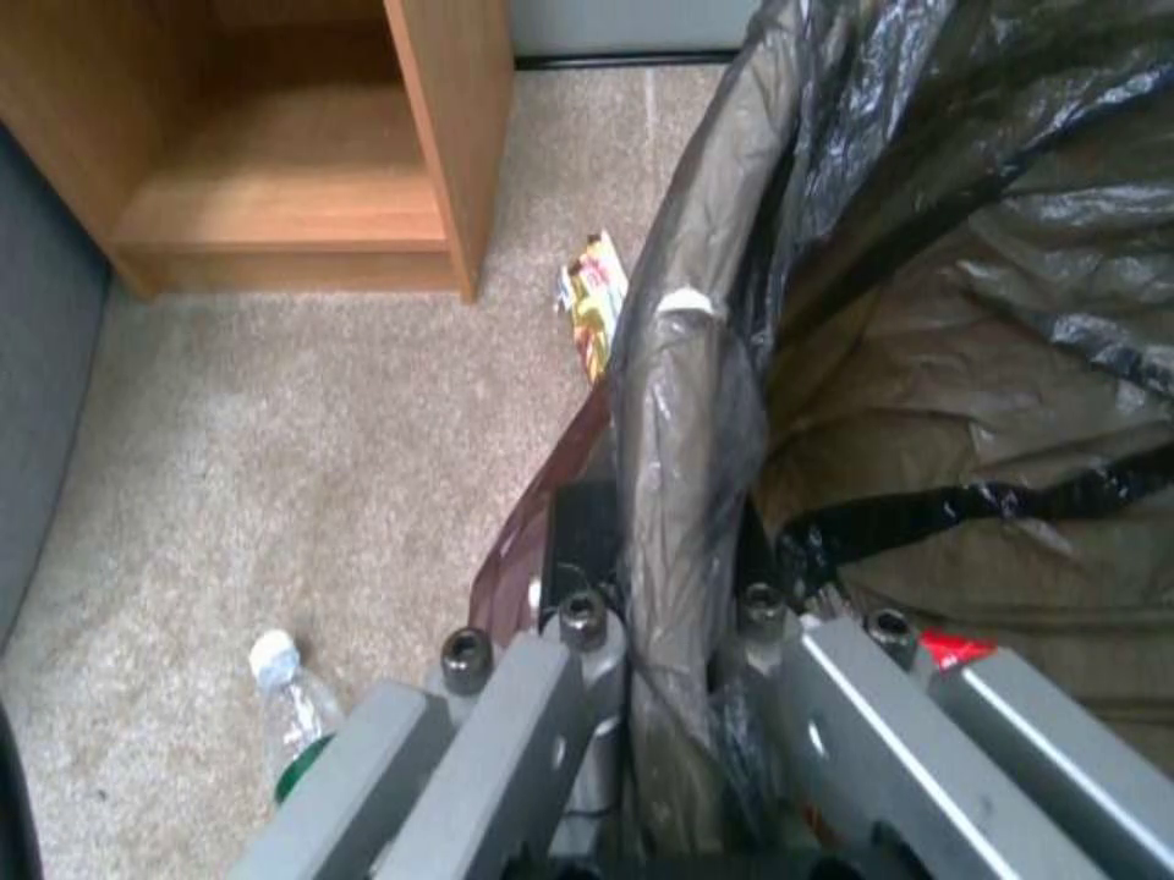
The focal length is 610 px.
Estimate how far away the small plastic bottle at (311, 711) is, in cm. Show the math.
Real size ≈ 6.6 cm
Endpoints: (263, 718), (338, 708)
Size in pixels = √((338 - 263)² + (718 - 708)²) = 76 px
Distance from the camera = focal length × real size / size in pixels = 610 × 6.6 / 76 = 53.0 cm
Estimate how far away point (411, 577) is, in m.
0.546
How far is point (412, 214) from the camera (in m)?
0.635
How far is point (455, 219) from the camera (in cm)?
59.0
